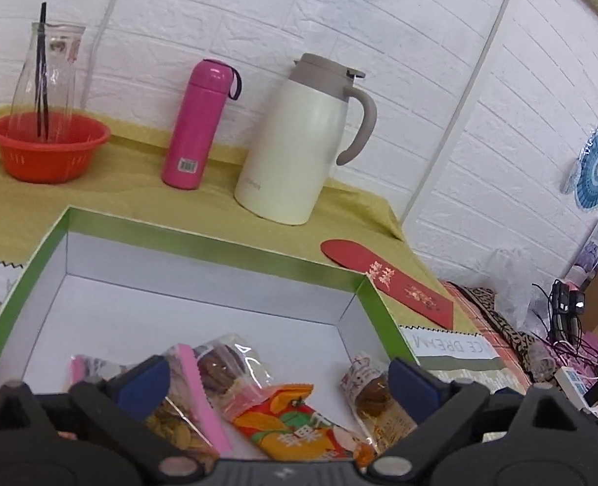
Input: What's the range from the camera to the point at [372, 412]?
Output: 25.9 centimeters
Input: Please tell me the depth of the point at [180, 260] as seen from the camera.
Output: 29.7 centimeters
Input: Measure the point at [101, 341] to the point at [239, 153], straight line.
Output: 43.5 centimeters
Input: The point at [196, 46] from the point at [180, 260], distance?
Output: 39.5 centimeters
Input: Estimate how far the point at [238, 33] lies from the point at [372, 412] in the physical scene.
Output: 55.5 centimeters
